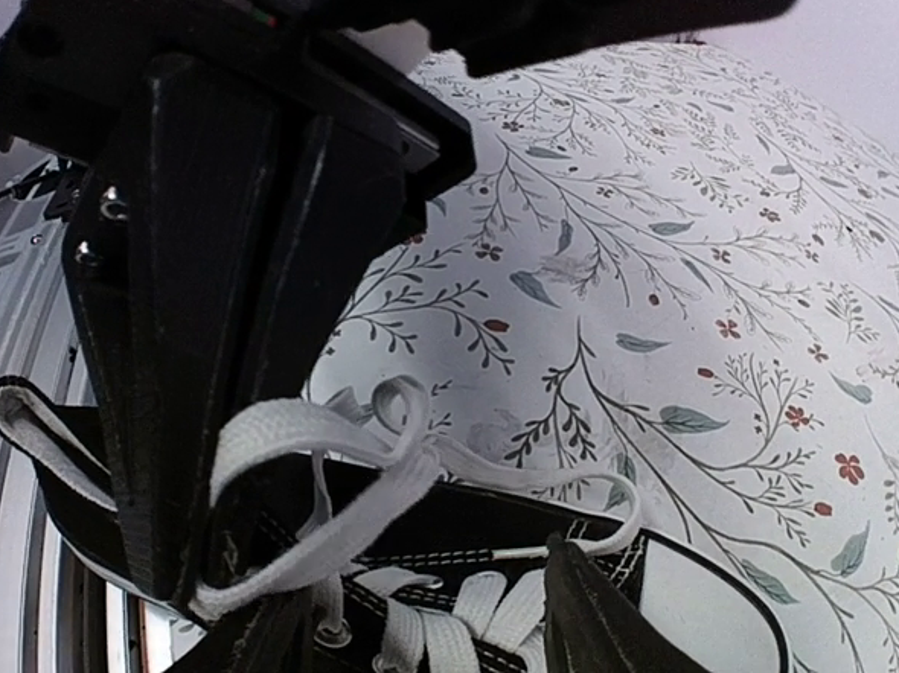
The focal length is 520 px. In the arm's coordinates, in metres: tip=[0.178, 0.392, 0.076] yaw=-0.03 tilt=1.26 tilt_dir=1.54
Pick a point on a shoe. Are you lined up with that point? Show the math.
Shoe: at (428, 574)
Spot straight below the gripper: (428, 594)
Error right in the picture ≈ 0.000 m
Error up in the picture ≈ 0.008 m
Picture right, in the arm's axes = (cos(yaw), sin(yaw)) = (cos(-0.03), sin(-0.03)) = (1.000, -0.030)
Picture up, in the arm's axes = (-sin(yaw), cos(yaw)) = (0.030, 1.000)
Move = error right × picture right + error up × picture up = 0.000 × (1.000, -0.030) + 0.008 × (0.030, 1.000) = (0.000, 0.008) m
Target = tip + move = (0.178, 0.392) + (0.000, 0.008) = (0.178, 0.400) m
Length of the move = √(0.000² + 0.008²) = 0.008 m
Lined up (within 0.02 m)? 0.008 < 0.02, so yes
